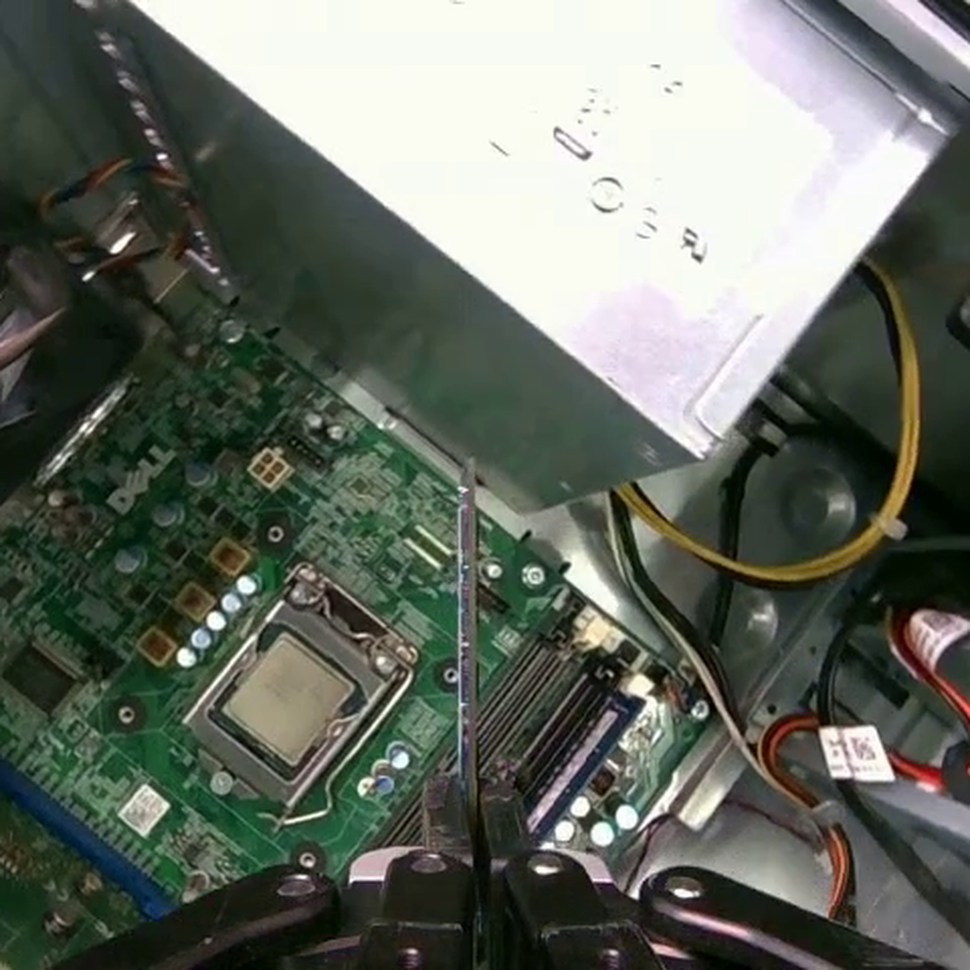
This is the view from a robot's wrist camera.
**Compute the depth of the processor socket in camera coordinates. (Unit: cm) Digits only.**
25.7

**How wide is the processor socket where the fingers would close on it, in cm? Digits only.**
6.8

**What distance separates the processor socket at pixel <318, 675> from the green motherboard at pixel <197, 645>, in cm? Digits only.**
4.0

